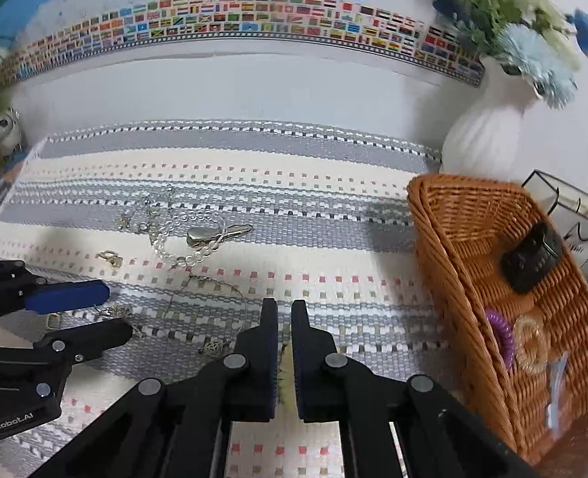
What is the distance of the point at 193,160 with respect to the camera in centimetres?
28.2

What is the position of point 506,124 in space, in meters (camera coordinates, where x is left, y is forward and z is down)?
(-0.226, 0.208, -0.120)

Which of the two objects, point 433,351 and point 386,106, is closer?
point 433,351

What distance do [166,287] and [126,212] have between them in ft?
0.333

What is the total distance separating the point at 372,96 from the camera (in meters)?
0.307

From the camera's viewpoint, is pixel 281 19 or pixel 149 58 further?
pixel 149 58

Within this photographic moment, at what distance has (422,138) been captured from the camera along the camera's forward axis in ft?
1.128

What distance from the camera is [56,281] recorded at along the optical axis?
0.570 feet

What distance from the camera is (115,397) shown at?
0.429 ft

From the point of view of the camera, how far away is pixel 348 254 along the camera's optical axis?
227mm

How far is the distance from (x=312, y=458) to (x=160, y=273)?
0.172 metres

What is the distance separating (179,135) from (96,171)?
4.46 inches

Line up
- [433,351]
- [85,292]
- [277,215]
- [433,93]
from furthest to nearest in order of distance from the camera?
[433,93] → [277,215] → [433,351] → [85,292]

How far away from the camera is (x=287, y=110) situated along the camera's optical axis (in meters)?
0.324

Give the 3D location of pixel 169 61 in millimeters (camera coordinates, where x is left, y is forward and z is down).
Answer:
(152, 263, -219)

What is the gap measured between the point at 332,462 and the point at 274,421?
46 millimetres

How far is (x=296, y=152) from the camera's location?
305 mm

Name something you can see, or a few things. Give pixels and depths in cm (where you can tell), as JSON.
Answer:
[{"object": "silver clip", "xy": [217, 232], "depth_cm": 22.9}, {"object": "wicker basket", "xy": [455, 225], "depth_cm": 22.7}, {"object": "purple spiral tie", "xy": [501, 333]}, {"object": "clear spiral tie", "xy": [531, 344]}]
